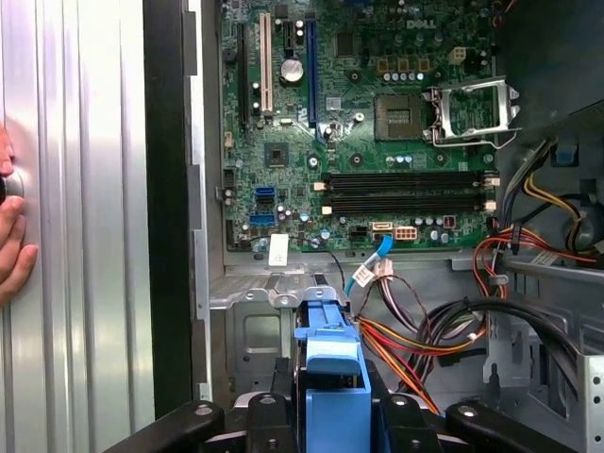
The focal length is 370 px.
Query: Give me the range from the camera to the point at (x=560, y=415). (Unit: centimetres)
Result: 25.9 cm
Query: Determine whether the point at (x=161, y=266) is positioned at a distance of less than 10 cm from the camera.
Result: no
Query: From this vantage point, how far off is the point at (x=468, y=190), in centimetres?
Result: 33.2 cm
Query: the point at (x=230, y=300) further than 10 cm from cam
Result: yes
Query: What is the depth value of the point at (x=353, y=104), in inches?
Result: 13.1 in
